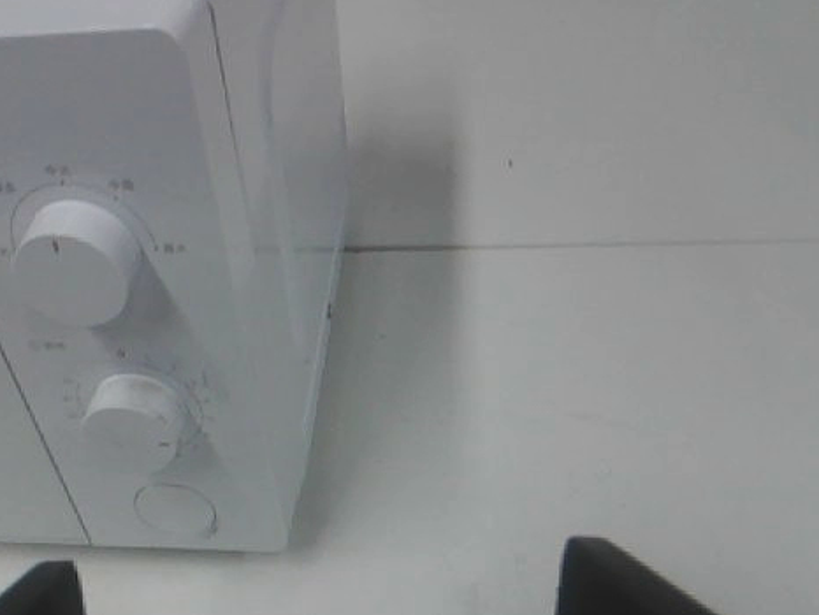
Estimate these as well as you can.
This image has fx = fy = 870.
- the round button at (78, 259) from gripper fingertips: 0.178 m
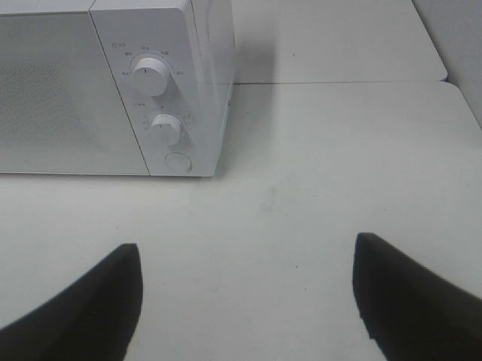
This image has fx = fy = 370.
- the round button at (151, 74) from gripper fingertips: 0.308 m
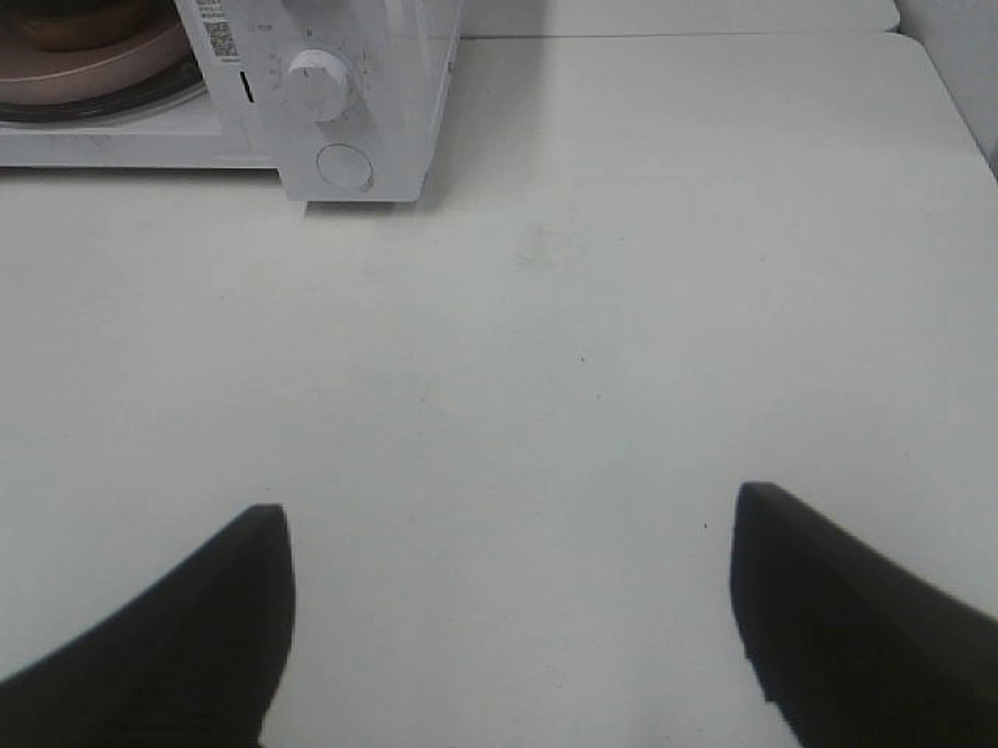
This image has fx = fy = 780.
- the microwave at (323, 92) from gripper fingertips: 0.388 m
